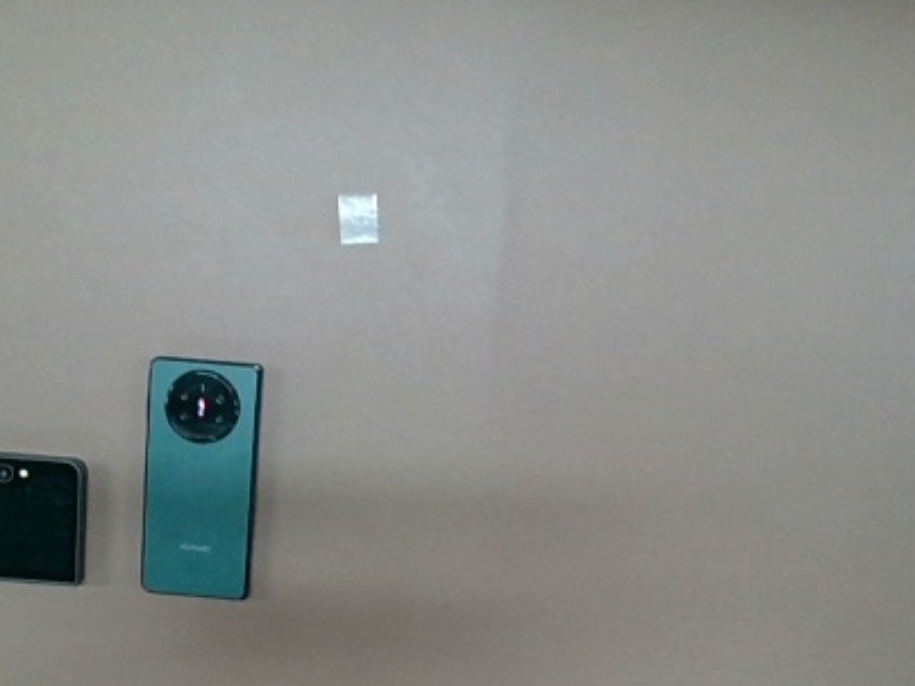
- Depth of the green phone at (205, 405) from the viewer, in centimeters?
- From the lens, the green phone at (205, 405) is about 56.2 cm away.
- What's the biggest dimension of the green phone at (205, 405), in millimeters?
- Measured end to end, the green phone at (205, 405) is approximately 156 mm.
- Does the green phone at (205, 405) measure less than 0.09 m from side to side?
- yes
